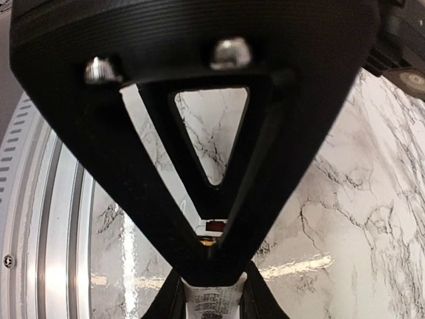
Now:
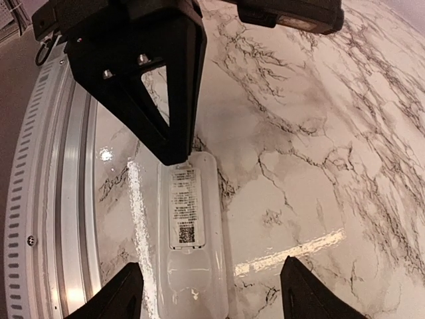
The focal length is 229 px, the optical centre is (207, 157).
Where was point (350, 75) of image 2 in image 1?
[395, 121]
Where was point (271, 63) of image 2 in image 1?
hidden
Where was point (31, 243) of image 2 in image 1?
[8, 264]
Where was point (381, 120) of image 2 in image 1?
[420, 178]
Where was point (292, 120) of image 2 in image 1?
[339, 167]
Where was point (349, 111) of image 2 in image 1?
[394, 164]
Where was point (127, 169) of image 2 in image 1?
hidden
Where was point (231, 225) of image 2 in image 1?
hidden
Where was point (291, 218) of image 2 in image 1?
[325, 286]
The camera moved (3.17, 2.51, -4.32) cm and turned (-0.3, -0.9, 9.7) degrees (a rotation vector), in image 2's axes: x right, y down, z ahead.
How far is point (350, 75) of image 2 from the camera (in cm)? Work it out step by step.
Same point in image 1: (395, 121)
Lens distortion: too large to triangulate
Depth ≈ 24.6 cm
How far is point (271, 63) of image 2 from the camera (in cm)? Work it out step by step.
Same point in image 1: hidden, so can't triangulate
Depth ≈ 25.9 cm
